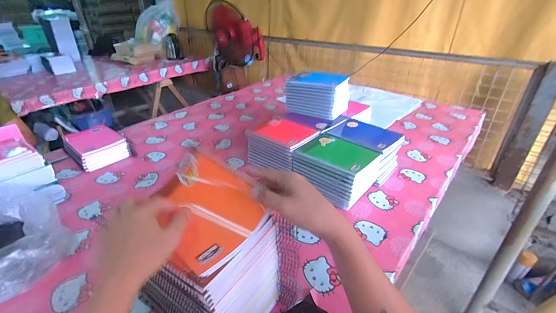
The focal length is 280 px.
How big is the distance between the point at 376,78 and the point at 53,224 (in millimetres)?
1699

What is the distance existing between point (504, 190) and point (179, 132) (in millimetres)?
1789

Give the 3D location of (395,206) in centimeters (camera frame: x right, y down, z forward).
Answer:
(33.7, 14.2, 79.6)

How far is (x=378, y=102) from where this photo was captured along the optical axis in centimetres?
149.3

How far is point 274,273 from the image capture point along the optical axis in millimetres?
508

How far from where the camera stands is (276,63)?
7.404 ft

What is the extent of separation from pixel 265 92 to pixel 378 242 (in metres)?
1.22

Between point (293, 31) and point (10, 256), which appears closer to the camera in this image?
point (10, 256)

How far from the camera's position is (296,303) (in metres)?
0.55

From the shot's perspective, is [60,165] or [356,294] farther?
[60,165]

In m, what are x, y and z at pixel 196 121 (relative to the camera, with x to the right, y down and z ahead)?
(-0.394, -0.168, 1.350)

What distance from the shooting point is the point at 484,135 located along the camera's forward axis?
1506 millimetres

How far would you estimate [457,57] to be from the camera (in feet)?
4.61

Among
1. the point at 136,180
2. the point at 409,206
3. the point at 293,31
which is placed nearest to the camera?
the point at 409,206

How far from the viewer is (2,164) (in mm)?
734

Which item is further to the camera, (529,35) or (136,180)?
(529,35)

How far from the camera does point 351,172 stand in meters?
0.72

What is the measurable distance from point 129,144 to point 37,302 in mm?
606

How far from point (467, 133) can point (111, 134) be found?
147.8 centimetres

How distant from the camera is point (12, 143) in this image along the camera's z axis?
83.6cm

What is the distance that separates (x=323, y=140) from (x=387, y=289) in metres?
0.57

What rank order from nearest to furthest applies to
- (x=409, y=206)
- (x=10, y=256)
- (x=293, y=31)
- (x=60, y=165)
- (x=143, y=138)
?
(x=10, y=256) → (x=409, y=206) → (x=60, y=165) → (x=143, y=138) → (x=293, y=31)

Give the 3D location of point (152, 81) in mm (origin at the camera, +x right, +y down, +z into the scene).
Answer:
(-1049, -628, 2333)
